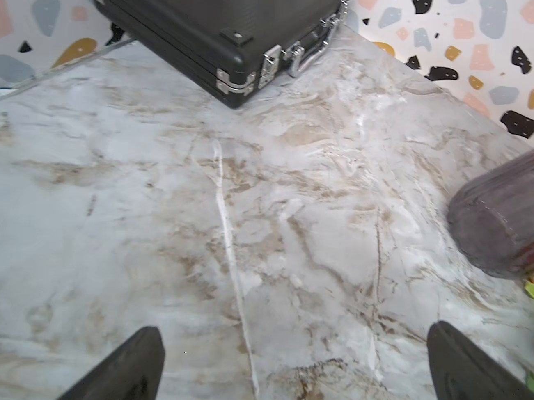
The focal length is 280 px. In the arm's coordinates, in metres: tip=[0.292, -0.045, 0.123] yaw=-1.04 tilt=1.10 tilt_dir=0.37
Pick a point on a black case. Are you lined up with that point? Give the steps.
Black case: at (234, 4)
Going straight down, the gripper lands at: (240, 360)
Error right in the picture ≈ -0.050 m
Error up in the picture ≈ 0.303 m
Picture right, in the arm's axes = (cos(yaw), sin(yaw)) = (cos(-1.04), sin(-1.04)) = (0.506, -0.862)
Picture up, in the arm's axes = (-sin(yaw), cos(yaw)) = (0.862, 0.506)
Move = error right · picture right + error up · picture up = -0.050 · (0.506, -0.862) + 0.303 · (0.862, 0.506) = (0.236, 0.196) m
Target = tip + move = (0.292, -0.045) + (0.236, 0.196) = (0.528, 0.151) m
Length of the move = √(0.236² + 0.196²) = 0.307 m
Lined up (within 0.02 m)? 0.307 ≥ 0.02, so no
